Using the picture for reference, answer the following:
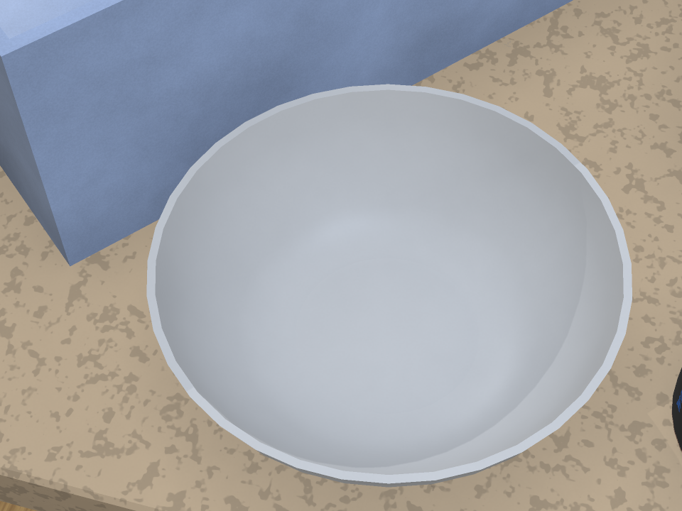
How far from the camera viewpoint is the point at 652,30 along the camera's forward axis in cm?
59.4

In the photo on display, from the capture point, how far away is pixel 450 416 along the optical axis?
1.556 feet

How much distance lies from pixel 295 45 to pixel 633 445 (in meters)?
0.200

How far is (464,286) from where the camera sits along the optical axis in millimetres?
509

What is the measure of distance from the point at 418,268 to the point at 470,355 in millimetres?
44

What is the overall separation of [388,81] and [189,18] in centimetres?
12.5

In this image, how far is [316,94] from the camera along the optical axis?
19.94 inches

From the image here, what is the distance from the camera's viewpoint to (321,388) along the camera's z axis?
48.4 cm

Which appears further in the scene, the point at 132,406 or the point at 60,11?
the point at 60,11

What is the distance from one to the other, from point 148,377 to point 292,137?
0.357 feet

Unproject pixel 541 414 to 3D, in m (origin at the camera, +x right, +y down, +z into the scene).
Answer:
(0.069, 0.055, 0.447)

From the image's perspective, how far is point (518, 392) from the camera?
47.1 cm

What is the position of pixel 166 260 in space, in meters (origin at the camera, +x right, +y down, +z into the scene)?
(-0.063, 0.002, 0.469)

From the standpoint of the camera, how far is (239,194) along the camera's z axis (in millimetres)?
504

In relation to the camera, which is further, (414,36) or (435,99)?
(414,36)

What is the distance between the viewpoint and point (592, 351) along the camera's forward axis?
453 mm

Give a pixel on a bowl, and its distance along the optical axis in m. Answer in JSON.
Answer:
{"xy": [389, 284], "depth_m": 0.510}

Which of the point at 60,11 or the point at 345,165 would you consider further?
the point at 60,11
